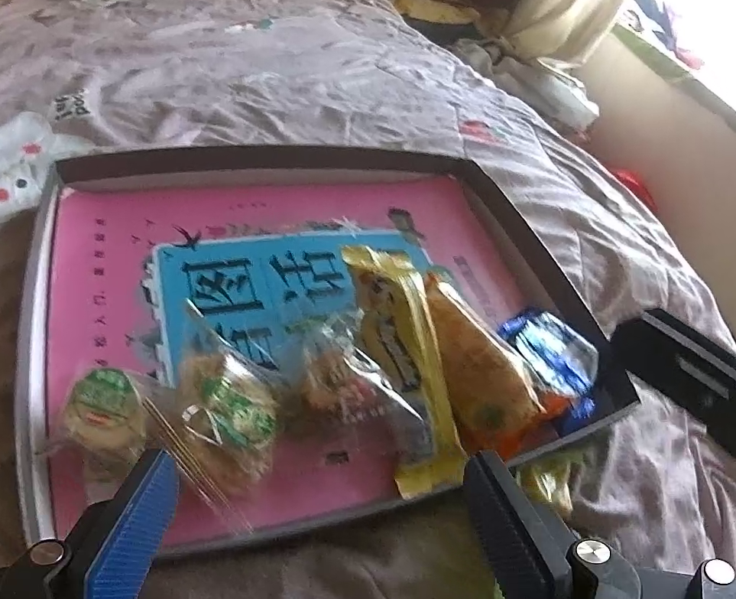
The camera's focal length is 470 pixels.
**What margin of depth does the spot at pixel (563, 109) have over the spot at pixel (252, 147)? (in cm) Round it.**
103 centimetres.

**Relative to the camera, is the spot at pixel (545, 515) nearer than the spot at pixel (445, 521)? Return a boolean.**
True

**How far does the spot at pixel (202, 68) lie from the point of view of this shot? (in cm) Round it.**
45 centimetres.

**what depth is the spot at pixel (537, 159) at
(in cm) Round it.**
50 centimetres.

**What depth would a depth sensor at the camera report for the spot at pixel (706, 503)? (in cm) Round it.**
26 centimetres.

